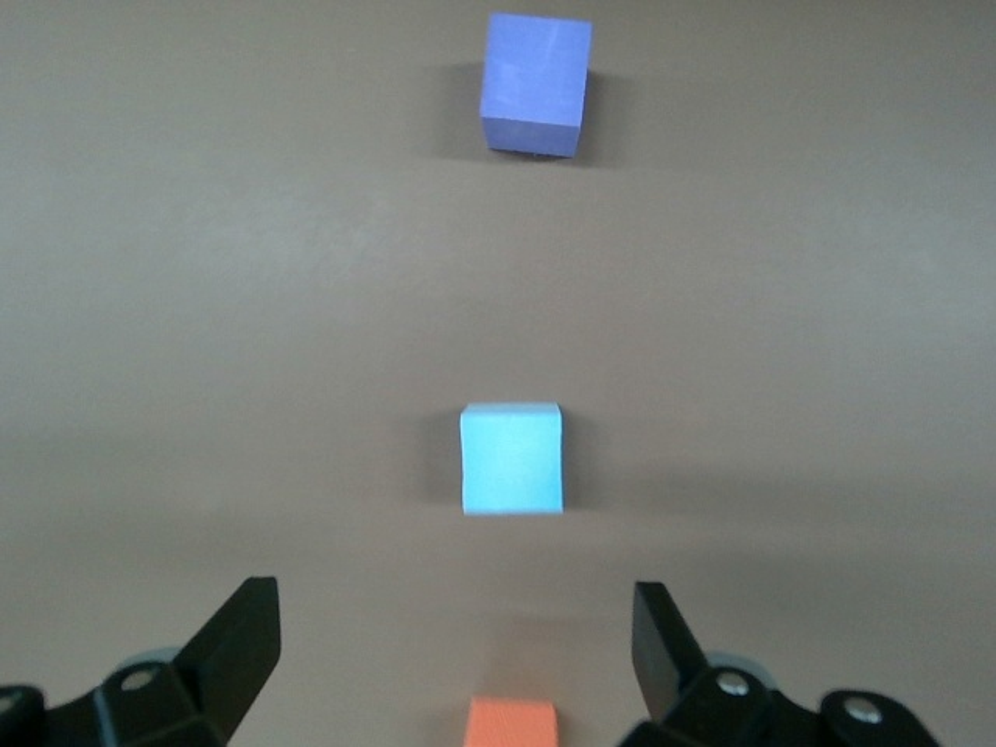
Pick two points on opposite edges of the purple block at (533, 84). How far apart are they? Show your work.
Real span ≈ 6.0 cm
Edge pixels: (483, 80), (585, 90)
Apparent span = √((585 - 483)² + (90 - 80)²) = 102 px
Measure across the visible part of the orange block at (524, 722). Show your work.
Real span ≈ 6.3 cm
Edge pixels: (467, 722), (557, 722)
Apparent span = 557 - 467 = 90 px
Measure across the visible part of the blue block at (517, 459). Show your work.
Real span ≈ 6.1 cm
Edge pixels: (461, 459), (562, 459)
Apparent span = 562 - 461 = 101 px
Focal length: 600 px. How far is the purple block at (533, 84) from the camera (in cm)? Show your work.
Depth = focal length · real span / apparent span = 600 · 6.0 / 102 = 35.3 cm
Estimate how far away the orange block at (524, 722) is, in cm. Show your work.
Depth = focal length · real span / apparent span = 600 · 6.3 / 90 = 42.0 cm
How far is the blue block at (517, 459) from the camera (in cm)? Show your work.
Depth = focal length · real span / apparent span = 600 · 6.1 / 101 = 36.2 cm
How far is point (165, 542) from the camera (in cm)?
43.8
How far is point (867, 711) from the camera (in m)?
0.10
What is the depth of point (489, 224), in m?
0.41
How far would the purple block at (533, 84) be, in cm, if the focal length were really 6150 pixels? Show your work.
Depth = focal length · real span / apparent span = 6150 · 6.0 / 102 = 361.8 cm
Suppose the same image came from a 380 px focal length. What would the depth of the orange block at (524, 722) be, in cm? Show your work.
Depth = focal length · real span / apparent span = 380 · 6.3 / 90 = 26.6 cm
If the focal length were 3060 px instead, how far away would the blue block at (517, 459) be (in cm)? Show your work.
Depth = focal length · real span / apparent span = 3060 · 6.1 / 101 = 184.8 cm
